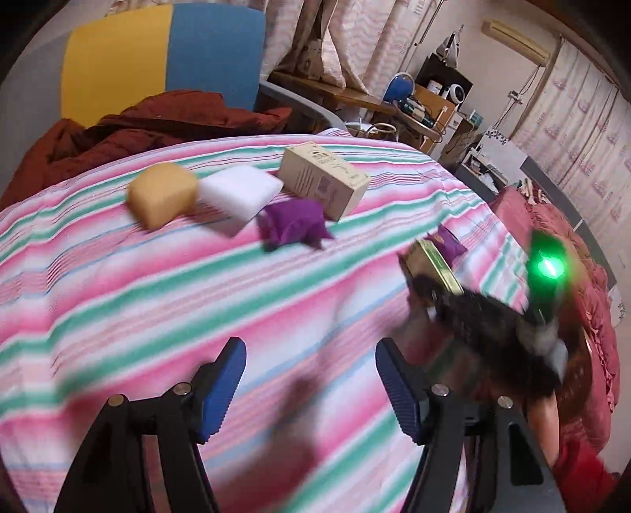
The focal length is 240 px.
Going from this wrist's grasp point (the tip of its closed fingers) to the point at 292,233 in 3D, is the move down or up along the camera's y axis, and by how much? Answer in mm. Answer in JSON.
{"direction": "up", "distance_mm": 74}

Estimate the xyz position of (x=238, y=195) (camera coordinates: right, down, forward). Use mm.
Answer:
(-61, -68, 192)

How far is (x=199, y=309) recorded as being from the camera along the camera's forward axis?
16.1cm

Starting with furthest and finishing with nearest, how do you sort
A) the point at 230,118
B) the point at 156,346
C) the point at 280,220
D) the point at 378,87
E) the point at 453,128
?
the point at 453,128
the point at 378,87
the point at 230,118
the point at 280,220
the point at 156,346

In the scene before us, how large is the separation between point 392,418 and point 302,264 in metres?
0.149

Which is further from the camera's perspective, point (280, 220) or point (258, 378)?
point (280, 220)

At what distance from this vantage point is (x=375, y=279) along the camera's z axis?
0.749 feet

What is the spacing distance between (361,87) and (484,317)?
1.378m

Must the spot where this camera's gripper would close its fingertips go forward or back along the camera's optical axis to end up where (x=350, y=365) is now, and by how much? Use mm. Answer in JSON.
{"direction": "forward", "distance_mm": 37}

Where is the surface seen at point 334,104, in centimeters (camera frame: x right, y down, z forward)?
(9.7, -67.7, 78.2)

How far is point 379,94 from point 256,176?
66.02 inches

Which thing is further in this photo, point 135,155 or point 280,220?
point 135,155

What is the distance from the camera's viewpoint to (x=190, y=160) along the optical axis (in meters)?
0.265

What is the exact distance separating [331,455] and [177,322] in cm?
13.7

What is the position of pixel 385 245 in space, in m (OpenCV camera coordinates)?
(0.086, -0.035, 0.266)

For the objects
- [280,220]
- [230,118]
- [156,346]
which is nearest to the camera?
[156,346]

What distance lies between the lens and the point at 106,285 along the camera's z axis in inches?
5.61

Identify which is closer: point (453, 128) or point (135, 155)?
point (135, 155)

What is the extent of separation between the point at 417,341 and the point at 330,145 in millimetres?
373

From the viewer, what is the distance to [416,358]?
187mm

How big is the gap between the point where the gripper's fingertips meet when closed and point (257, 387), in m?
0.050

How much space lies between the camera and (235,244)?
0.684 feet

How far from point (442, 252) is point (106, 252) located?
0.367m

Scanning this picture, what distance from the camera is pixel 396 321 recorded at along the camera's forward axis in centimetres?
20.5

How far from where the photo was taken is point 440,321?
216 mm

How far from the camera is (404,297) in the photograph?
0.225 m

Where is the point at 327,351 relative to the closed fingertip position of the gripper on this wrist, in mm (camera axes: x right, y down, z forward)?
(13, 20, 40)
